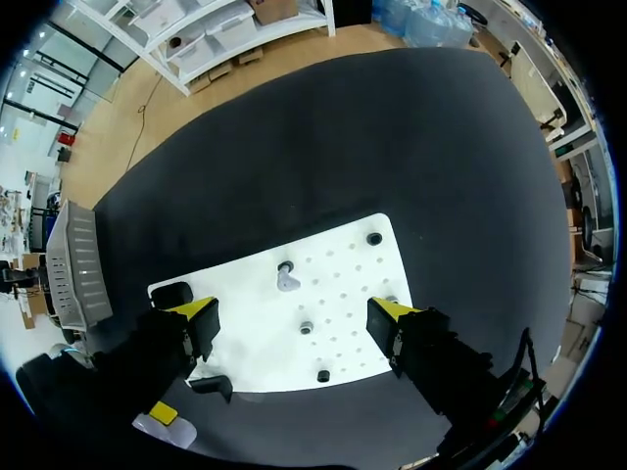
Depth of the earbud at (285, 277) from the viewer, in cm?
About 15.2 cm.

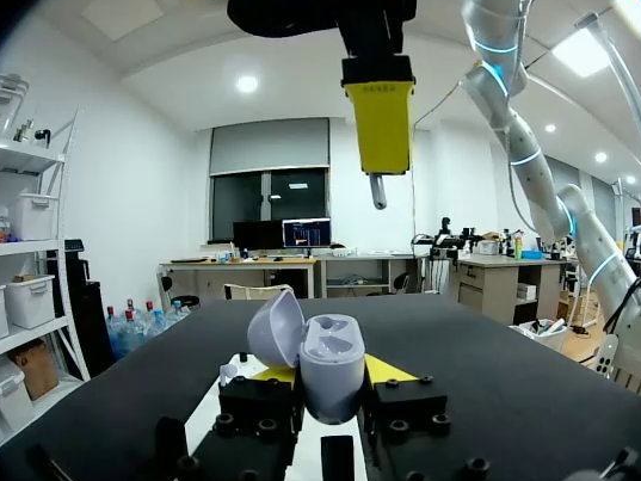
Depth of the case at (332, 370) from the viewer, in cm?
About 8.2 cm.

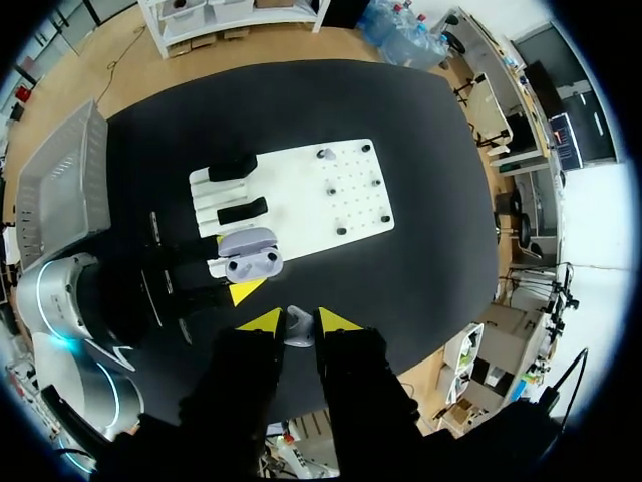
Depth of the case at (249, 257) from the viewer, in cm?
About 16.7 cm.

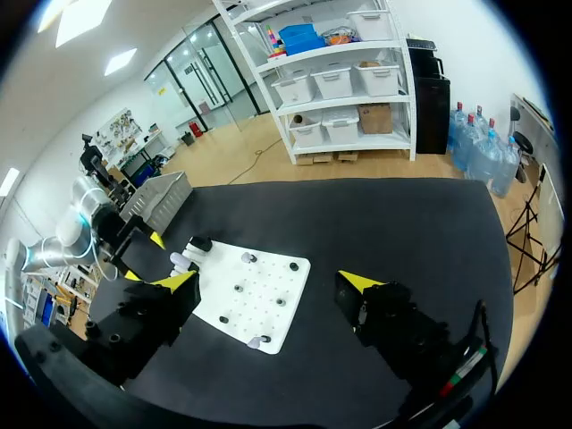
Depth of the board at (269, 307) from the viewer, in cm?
About 25.6 cm.

